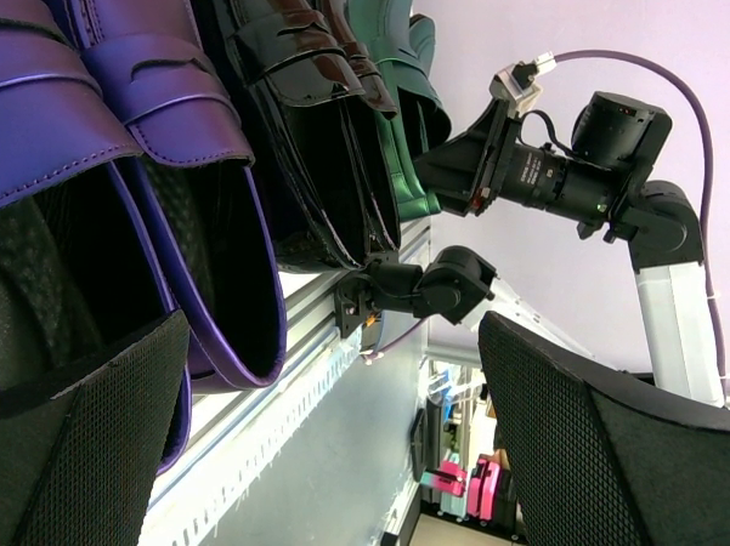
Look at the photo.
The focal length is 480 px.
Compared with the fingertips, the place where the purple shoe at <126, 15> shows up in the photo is higher.
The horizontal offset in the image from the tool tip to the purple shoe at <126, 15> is 0.082 m left.
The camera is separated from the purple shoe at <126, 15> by 0.188 m.
